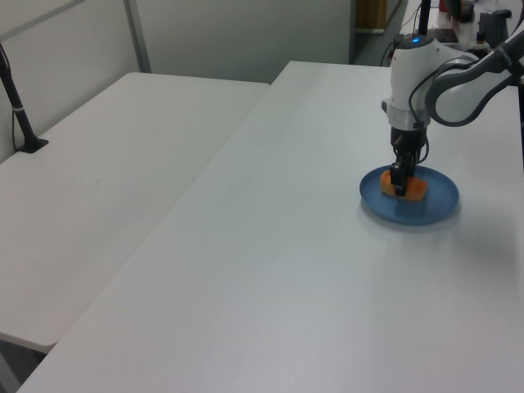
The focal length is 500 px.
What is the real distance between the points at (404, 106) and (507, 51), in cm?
22.7
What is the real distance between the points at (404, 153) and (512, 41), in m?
0.325
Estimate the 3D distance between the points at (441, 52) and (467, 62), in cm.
5.2
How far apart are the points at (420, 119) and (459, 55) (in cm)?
14.5
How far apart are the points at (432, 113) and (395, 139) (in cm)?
15.9
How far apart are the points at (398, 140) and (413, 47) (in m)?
0.207
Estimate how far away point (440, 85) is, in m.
0.904
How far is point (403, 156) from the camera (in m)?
1.099
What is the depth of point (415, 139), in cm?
107.0
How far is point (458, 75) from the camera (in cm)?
89.2
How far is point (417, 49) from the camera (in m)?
0.956
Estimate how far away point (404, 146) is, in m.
1.084
